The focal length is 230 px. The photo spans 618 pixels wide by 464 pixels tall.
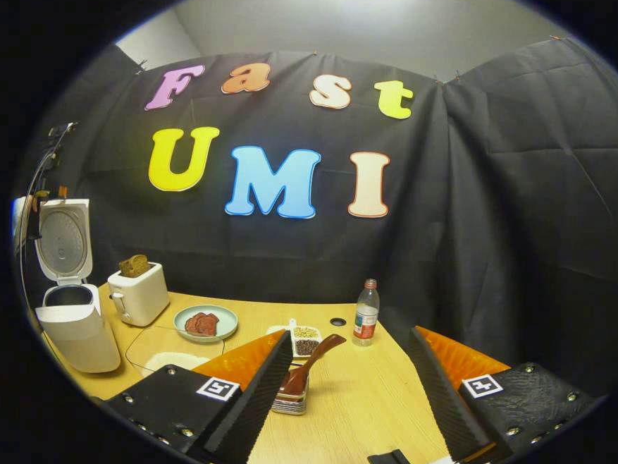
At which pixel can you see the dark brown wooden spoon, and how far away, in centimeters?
[301,374], 32.3 centimeters

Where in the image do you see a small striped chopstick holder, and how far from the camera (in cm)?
[292,400], 27.0 cm

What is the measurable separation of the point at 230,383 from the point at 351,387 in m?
0.456

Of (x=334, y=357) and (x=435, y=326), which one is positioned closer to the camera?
(x=334, y=357)

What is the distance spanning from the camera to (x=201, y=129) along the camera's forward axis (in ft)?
2.640

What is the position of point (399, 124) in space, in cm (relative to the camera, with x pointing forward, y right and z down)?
(84.8, 37.9, -55.1)

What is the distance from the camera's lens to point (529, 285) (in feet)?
1.391

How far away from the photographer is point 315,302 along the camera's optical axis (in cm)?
90.2

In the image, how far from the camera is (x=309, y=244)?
880 mm

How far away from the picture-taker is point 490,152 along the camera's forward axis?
60.6cm

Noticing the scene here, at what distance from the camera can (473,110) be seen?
0.667m

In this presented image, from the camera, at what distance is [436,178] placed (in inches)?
32.47

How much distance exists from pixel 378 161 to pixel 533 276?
76.4cm

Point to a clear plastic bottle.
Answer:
(366,314)

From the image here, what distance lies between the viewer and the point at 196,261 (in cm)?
85.7

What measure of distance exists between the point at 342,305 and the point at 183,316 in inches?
23.29

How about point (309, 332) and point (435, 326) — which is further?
point (435, 326)

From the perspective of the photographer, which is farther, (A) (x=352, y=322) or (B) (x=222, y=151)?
(B) (x=222, y=151)

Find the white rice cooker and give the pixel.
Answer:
(72, 324)

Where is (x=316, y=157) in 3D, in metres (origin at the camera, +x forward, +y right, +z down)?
(0.854, 0.022, -0.332)

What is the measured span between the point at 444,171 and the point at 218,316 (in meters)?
1.078

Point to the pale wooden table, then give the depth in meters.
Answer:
(361, 402), 0.326 meters
